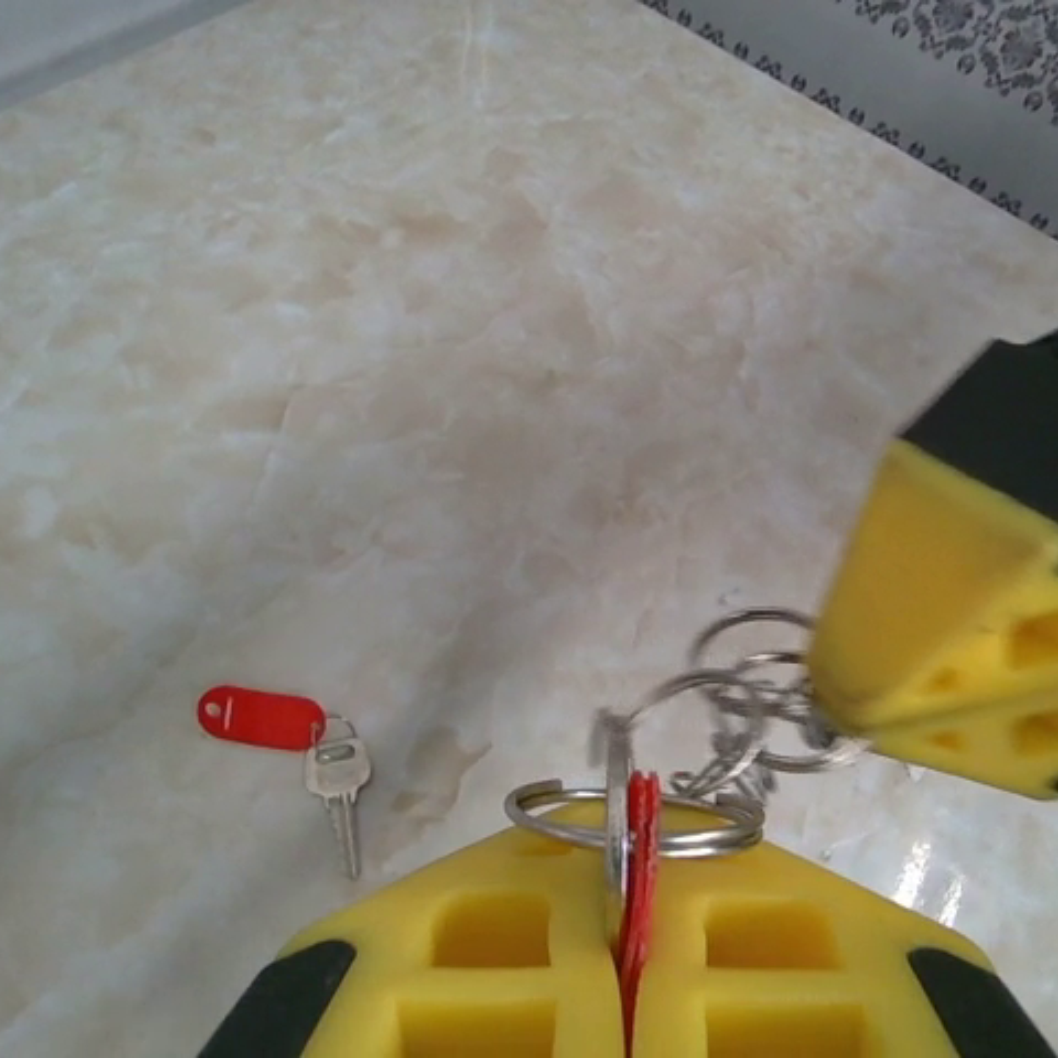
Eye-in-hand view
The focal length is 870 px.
Question: The red tag at (239, 715) would linger in the frame longest under a pan in which direction, left or right?
Answer: left

Question: Because of the key at (338, 765), which side of the frame is the risky lane, right or left?
Answer: left

